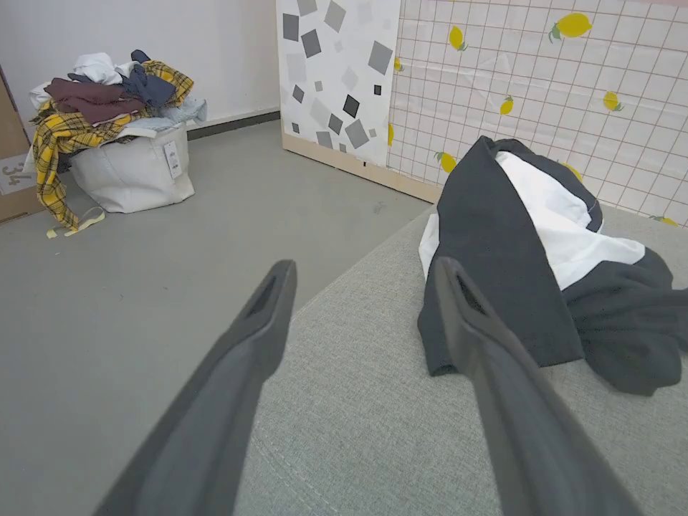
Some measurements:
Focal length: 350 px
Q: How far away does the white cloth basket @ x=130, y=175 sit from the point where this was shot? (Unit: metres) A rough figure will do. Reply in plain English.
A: The distance between the lens and the white cloth basket @ x=130, y=175 is 1.09 m.
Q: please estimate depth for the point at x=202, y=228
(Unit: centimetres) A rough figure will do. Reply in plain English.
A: From the lens, the point at x=202, y=228 is about 114 cm away.
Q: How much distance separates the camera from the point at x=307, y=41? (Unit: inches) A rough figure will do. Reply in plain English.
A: The camera sees the point at x=307, y=41 at a depth of 49 in.
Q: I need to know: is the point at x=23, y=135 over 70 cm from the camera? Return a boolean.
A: True
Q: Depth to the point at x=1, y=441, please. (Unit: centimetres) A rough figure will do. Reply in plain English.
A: The depth of the point at x=1, y=441 is 61 cm.
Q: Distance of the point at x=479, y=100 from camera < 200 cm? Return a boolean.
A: True
